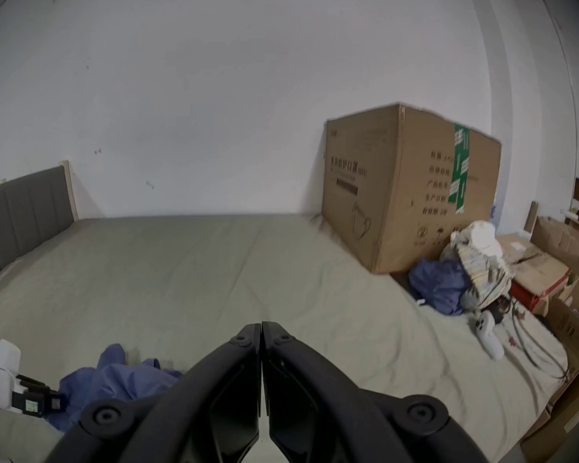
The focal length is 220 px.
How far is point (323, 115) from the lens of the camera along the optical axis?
1.02m

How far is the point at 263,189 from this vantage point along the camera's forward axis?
1.12 m

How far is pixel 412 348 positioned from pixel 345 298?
0.689 feet

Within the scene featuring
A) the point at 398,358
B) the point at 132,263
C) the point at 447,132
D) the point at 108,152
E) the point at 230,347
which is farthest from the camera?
the point at 108,152

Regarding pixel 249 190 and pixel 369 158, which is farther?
pixel 249 190

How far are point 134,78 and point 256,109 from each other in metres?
0.70

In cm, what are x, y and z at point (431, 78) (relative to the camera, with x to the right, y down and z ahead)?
(92.5, -94.1, 98.7)

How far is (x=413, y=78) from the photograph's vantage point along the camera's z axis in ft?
3.23

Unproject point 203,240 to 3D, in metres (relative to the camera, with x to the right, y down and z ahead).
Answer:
(-0.324, 0.033, 0.794)

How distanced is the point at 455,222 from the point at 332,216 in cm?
54.8

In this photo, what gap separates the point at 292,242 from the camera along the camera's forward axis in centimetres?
83.2

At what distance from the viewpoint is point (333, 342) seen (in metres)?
0.40

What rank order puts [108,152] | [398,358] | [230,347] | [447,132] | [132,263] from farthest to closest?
[108,152] > [132,263] > [447,132] > [398,358] > [230,347]

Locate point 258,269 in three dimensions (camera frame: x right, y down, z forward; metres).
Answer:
(-0.089, 0.112, 0.635)

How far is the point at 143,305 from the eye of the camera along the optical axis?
0.43m

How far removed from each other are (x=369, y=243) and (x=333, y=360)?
412mm

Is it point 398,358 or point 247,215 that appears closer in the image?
point 398,358

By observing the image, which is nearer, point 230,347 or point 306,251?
point 230,347

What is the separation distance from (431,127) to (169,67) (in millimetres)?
1164

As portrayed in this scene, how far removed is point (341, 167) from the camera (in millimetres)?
892

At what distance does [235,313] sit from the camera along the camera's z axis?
0.46 m

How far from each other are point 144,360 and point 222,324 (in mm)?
177

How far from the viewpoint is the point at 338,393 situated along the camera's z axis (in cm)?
5.5
